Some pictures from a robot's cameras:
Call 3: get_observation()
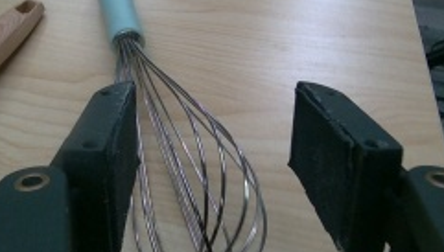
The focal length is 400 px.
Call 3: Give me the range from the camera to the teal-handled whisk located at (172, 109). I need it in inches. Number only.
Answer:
8.8
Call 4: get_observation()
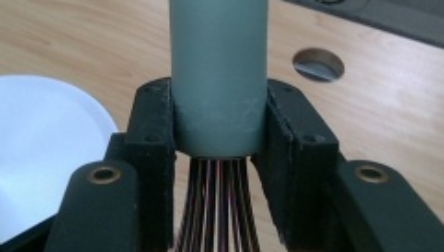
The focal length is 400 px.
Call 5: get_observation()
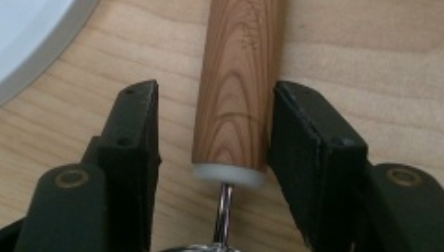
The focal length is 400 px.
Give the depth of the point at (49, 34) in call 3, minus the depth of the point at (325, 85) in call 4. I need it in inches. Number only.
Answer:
-4.2
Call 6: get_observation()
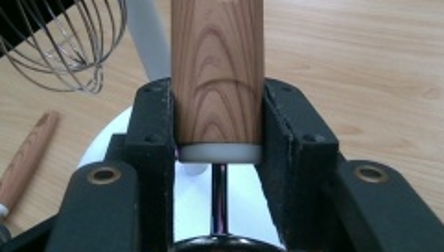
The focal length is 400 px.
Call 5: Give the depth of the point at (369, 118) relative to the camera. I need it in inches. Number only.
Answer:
5.0
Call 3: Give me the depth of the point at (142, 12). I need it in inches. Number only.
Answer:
11.6
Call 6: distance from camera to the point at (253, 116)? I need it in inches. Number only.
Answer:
3.8
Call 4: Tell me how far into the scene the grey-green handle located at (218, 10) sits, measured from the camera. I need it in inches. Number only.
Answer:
3.3
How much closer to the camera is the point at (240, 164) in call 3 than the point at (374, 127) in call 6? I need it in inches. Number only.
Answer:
4.6
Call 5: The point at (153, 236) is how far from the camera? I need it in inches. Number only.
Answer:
5.3
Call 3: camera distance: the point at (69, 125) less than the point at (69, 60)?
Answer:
yes
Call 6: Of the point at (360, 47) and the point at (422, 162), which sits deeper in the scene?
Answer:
point at (360, 47)
